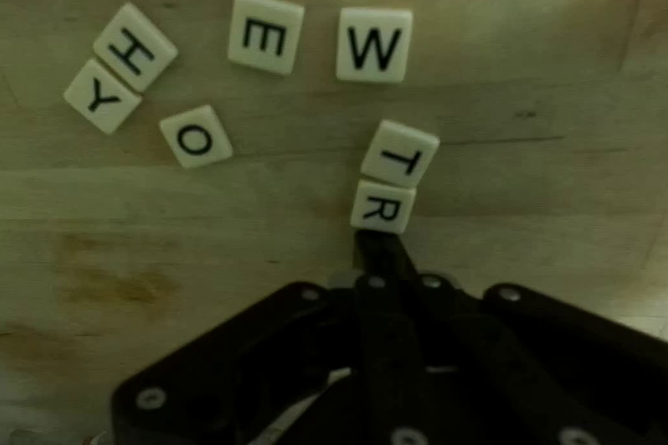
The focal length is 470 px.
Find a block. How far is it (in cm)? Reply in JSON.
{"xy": [266, 24], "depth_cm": 12.7}
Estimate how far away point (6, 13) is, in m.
0.141
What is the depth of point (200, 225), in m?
0.180
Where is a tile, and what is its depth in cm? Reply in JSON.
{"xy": [102, 99], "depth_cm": 14.9}
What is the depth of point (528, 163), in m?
0.145
